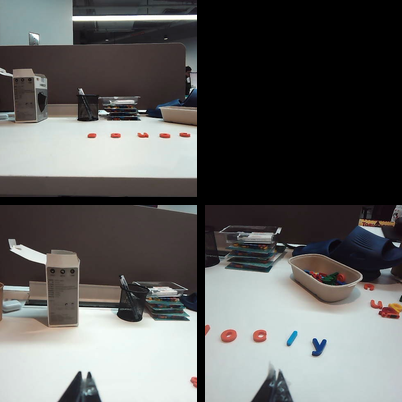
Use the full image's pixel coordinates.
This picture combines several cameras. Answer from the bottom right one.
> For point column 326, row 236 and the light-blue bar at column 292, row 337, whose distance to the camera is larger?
It's point column 326, row 236.
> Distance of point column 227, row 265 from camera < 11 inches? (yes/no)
No.
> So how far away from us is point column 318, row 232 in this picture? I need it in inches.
That's 26 inches.
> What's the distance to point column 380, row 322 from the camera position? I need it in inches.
Depth: 14 inches.
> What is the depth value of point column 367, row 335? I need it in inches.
That's 13 inches.
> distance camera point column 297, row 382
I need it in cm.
24 centimetres, roughly.
